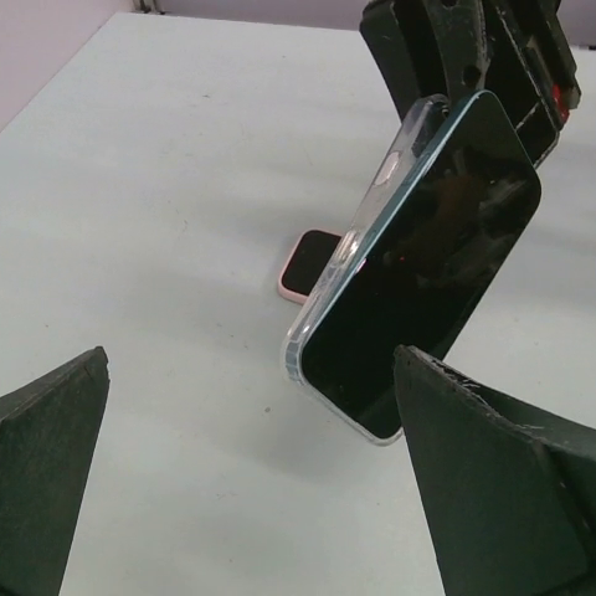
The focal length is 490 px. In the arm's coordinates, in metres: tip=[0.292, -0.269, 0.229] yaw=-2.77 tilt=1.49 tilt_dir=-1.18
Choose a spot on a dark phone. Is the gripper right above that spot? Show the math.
Dark phone: pixel (428, 267)
Going straight down, the gripper lands at: (309, 508)
Offset right in the picture ≈ 0.065 m
Offset up in the picture ≈ 0.052 m
Picture right, in the arm's axes = (cos(yaw), sin(yaw)) = (cos(-2.77), sin(-2.77)) = (-0.932, -0.363)
Picture up, in the arm's axes = (-sin(yaw), cos(yaw)) = (0.363, -0.932)
Move = offset right × picture right + offset up × picture up = 0.065 × (-0.932, -0.363) + 0.052 × (0.363, -0.932) = (-0.042, -0.072) m
Target = tip + move = (0.292, -0.269) + (-0.042, -0.072) = (0.250, -0.341) m
Distance to move = √((-0.042)² + (-0.072)²) = 0.083 m
Lined up (within 0.02 m)? 0.083 ≥ 0.02, so no
